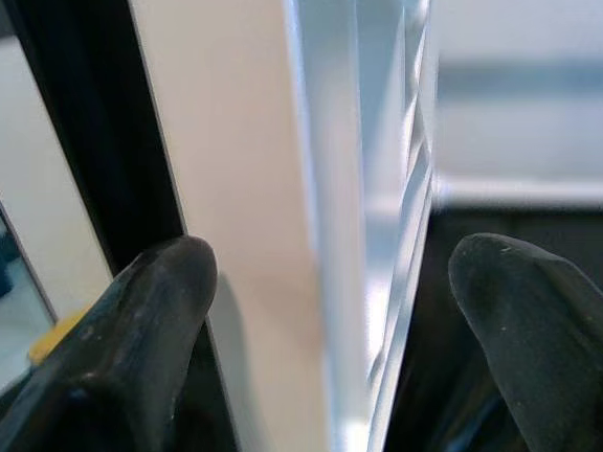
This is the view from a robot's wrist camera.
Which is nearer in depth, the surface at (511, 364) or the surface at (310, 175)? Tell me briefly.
The surface at (511, 364) is the nearer one.

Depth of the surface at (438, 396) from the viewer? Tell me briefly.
I'd estimate 0.299 m.

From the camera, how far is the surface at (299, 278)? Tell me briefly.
Maybe 0.109 m.

